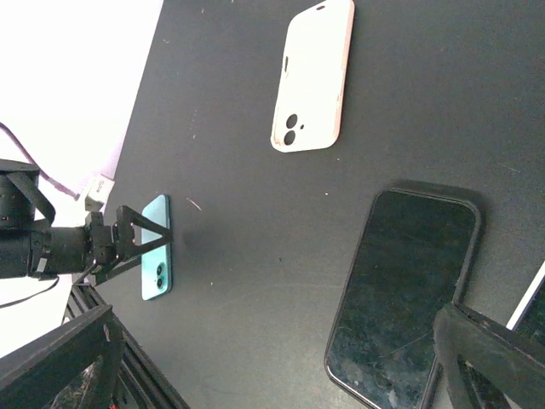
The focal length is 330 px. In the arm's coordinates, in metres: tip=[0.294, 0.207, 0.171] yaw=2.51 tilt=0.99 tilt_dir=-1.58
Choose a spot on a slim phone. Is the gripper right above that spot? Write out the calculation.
Slim phone: pixel (156, 260)
Where the gripper would land: (450, 313)
Error right in the picture ≈ -0.375 m
Error up in the picture ≈ 0.069 m
Picture right, in the arm's axes = (cos(yaw), sin(yaw)) = (cos(2.51), sin(2.51)) = (-0.807, 0.590)
Picture up, in the arm's axes = (-sin(yaw), cos(yaw)) = (-0.590, -0.807)
Move = error right × picture right + error up × picture up = -0.375 × (-0.807, 0.590) + 0.069 × (-0.590, -0.807) = (0.262, -0.277) m
New position = tip + move = (0.294, 0.207) + (0.262, -0.277) = (0.556, -0.070) m
Length of the move = √(0.262² + (-0.277)²) = 0.381 m
Lined up (within 0.02 m)? 0.381 ≥ 0.02, so no
